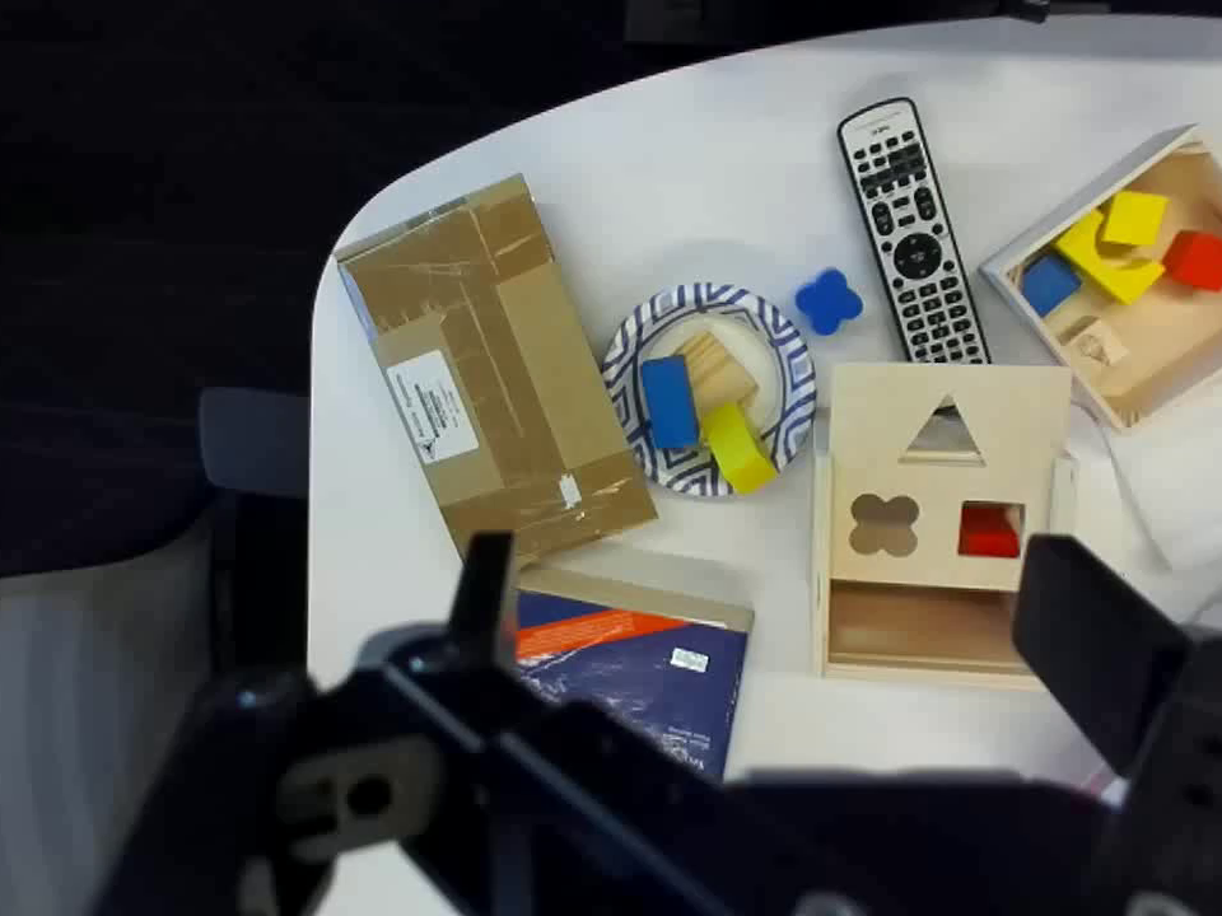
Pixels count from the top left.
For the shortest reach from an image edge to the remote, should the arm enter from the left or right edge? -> Right
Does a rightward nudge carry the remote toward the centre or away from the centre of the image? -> Away from the centre
